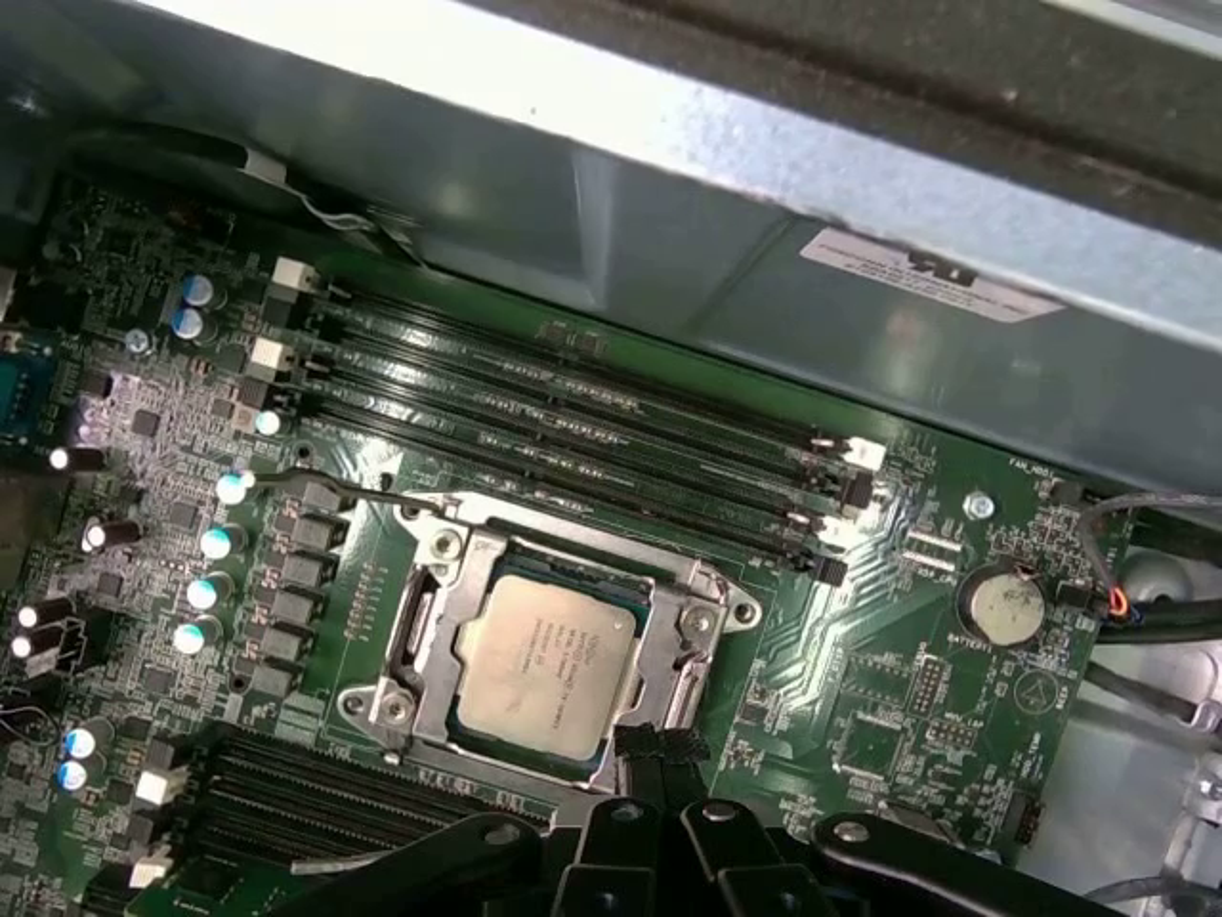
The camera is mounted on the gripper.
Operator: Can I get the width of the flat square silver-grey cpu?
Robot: 0.045 metres
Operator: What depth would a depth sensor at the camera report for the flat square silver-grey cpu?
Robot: 0.197 metres
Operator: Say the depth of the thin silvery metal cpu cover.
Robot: 0.198 metres
